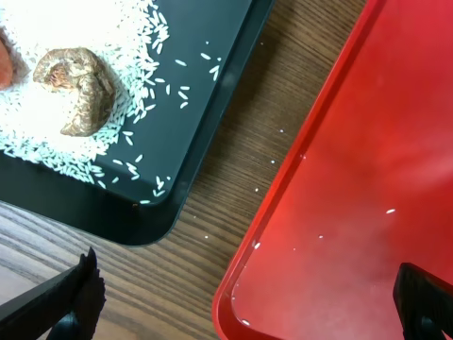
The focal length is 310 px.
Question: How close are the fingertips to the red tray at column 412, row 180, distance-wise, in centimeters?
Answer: 18.0 cm

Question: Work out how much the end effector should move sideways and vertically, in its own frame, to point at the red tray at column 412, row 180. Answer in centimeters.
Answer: right: 12.2 cm / down: 3.3 cm

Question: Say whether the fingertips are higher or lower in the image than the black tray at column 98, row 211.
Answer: lower

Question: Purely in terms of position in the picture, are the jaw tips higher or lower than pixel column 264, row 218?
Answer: lower

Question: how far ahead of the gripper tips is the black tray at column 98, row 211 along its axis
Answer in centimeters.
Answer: 9.0 cm

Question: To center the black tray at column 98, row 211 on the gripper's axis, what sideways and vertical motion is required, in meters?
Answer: left: 0.094 m / down: 0.035 m

